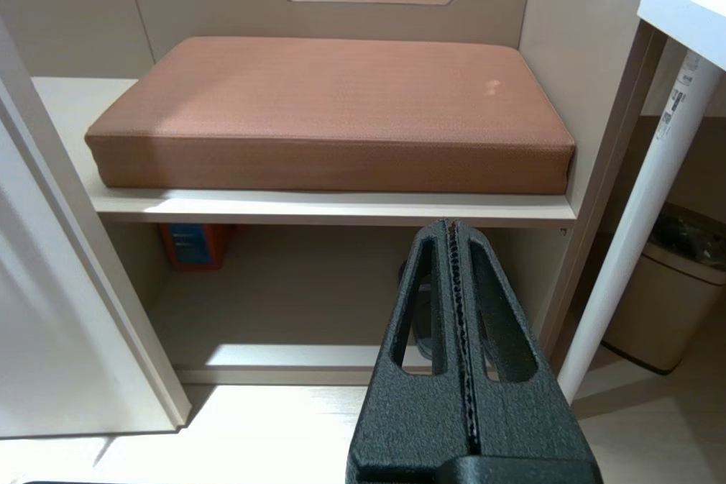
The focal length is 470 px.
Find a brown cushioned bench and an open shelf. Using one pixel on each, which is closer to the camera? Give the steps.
Brown cushioned bench: at (330, 108), depth ≈ 67.6 cm
Open shelf: at (301, 317), depth ≈ 95.2 cm
Comparison: 67.6 < 95.2
Answer: brown cushioned bench
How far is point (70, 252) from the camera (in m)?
0.552
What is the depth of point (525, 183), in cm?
66.5
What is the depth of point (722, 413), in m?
0.874
